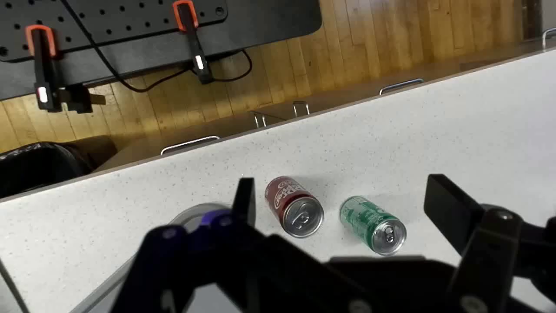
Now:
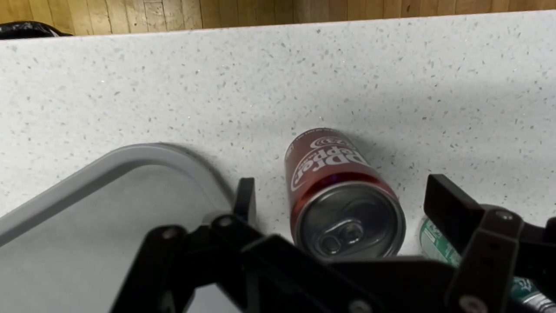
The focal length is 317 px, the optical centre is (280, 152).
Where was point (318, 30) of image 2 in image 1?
[267, 133]
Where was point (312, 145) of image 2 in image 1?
[279, 187]
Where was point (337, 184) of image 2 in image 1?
[294, 201]
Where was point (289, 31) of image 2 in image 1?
[254, 136]
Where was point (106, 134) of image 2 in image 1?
[170, 206]
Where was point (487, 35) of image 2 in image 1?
[342, 118]
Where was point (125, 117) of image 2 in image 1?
[179, 195]
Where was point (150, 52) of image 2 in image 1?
[188, 160]
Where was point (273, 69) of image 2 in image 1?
[250, 154]
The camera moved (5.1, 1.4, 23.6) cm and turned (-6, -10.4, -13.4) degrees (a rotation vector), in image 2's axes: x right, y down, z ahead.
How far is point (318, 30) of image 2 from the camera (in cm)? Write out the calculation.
In image 1: (267, 133)
Lens distortion: small
Without the rotation = (267, 133) rotated by (6, 10.4, 13.4) degrees = (333, 103)
Parallax in y = 103 − 30 = 73 px
Pixels from centre = 103 − 152 = -49 px
Depth = (focal length × move down − pixels from centre × move ahead) ÷ parallax = (317 × 1.4 − (-49) × 23.6) ÷ 73 = (443.8 − (-1156.4)) ÷ 73 = 1600.2 ÷ 73 = 21.9 cm
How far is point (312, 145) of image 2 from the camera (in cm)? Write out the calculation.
In image 1: (279, 187)
Lens distortion: small
Without the rotation = (279, 187) rotated by (6, 10.4, 13.4) degrees = (332, 160)
Parallax in x = 332 − 312 = 20 px
Pixels from centre = 332 − 280 = 52 px
Depth = (focal length × move right − pixels from centre × move ahead) ÷ parallax = (317 × 5.1 − 52 × 23.6) ÷ 20 = (1616.7 − 1227.2) ÷ 20 = 389.5 ÷ 20 = 19.5 cm
